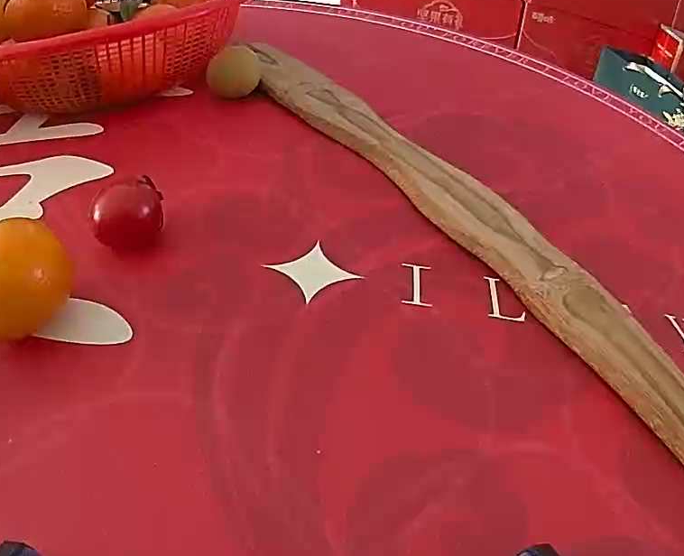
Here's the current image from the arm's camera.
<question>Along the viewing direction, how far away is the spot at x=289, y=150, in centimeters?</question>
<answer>22.2 cm</answer>
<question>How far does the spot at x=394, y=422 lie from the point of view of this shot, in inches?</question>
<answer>5.2 in</answer>
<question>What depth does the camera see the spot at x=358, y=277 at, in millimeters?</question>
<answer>169 mm</answer>
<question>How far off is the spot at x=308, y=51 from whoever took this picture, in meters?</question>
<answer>0.313 m</answer>
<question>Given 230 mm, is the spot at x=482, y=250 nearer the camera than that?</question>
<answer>yes</answer>
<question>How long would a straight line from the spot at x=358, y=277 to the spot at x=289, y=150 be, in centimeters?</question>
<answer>7.9 cm</answer>
